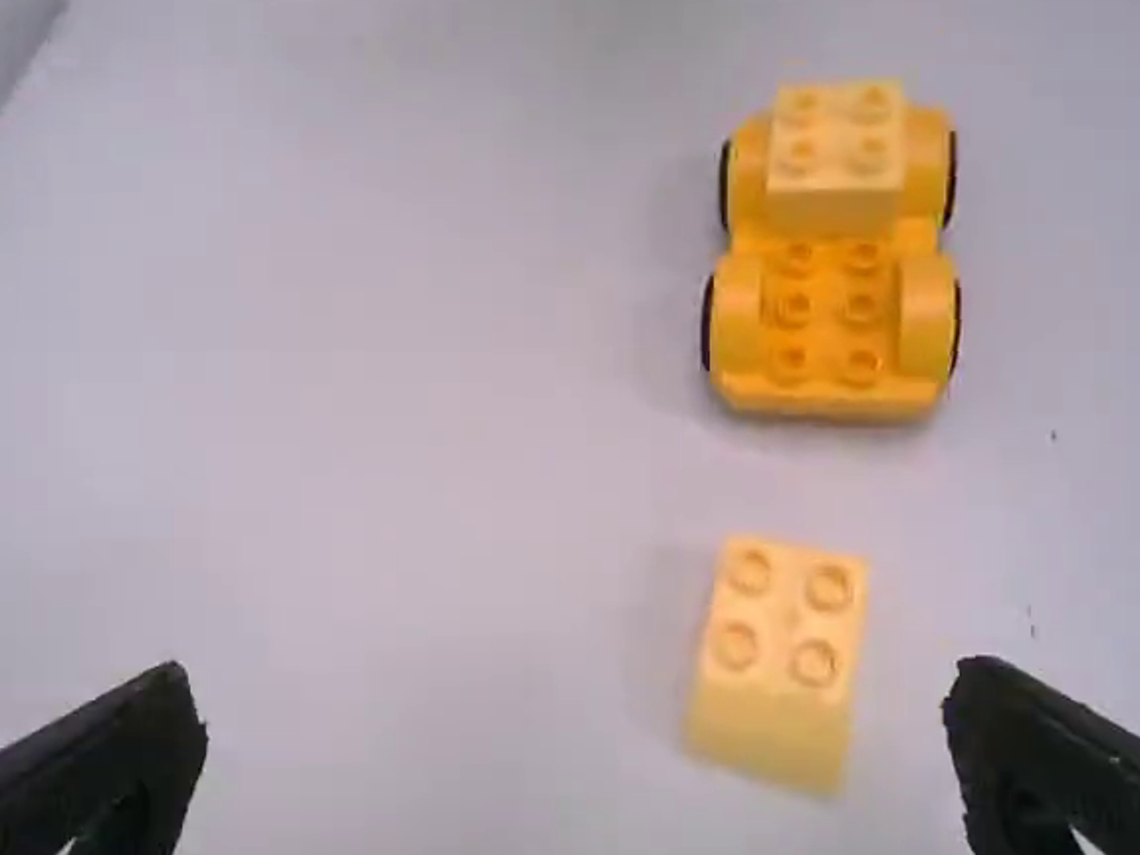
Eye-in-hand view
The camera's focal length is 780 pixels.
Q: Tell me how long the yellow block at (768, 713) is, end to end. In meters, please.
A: 0.050 meters
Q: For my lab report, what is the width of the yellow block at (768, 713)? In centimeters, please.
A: 3.1 centimeters
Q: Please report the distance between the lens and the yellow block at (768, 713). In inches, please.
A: 6.2 inches
